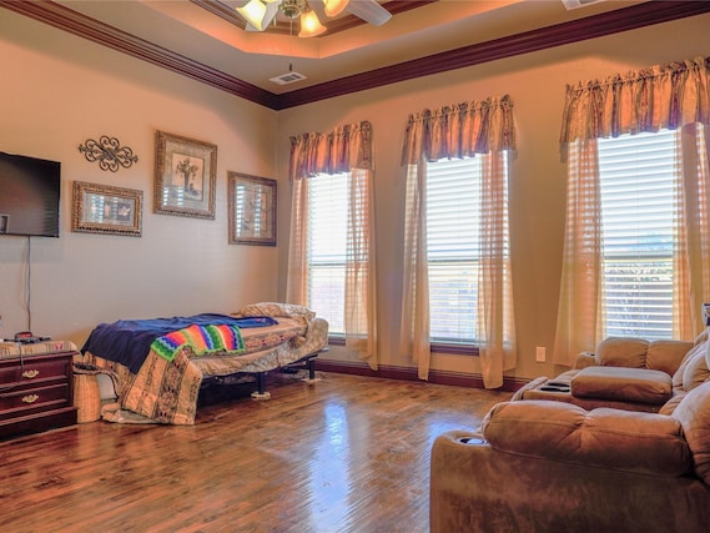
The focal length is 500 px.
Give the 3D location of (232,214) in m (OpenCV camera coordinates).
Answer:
(-1.32, -0.57, 5.39)

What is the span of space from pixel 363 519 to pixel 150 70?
4294mm

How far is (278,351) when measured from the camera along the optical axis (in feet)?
14.3

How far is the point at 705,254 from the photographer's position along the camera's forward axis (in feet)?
11.6

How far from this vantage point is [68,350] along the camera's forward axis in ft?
11.2

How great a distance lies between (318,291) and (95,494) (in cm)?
339

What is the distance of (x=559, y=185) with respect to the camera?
417 centimetres

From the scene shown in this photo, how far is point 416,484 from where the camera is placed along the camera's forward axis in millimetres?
2415

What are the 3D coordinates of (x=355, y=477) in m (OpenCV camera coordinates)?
(0.00, 1.07, 2.52)

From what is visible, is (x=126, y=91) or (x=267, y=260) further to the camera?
(x=267, y=260)

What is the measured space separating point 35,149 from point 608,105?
446 centimetres

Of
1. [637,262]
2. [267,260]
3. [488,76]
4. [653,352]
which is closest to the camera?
[653,352]

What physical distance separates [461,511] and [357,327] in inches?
144

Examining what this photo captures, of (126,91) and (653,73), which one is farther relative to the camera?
(126,91)

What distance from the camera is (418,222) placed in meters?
4.81

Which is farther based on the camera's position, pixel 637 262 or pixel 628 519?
pixel 637 262

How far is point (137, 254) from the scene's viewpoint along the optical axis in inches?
178

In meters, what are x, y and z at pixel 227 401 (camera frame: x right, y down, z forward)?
(-1.04, 1.10, 4.07)

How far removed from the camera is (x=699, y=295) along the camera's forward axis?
3.53m

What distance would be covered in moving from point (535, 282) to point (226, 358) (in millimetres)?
2643

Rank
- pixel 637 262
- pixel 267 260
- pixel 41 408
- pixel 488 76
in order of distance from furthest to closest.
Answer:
pixel 267 260
pixel 488 76
pixel 637 262
pixel 41 408

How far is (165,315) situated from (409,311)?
7.65 feet

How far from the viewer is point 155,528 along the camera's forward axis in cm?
199
